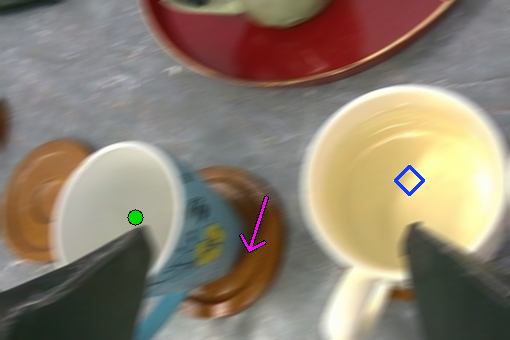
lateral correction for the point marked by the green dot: left
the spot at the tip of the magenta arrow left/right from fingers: left 2.1 cm
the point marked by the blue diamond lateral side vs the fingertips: right
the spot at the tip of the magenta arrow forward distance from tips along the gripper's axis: 8.1 cm
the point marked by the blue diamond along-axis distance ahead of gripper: 9.5 cm
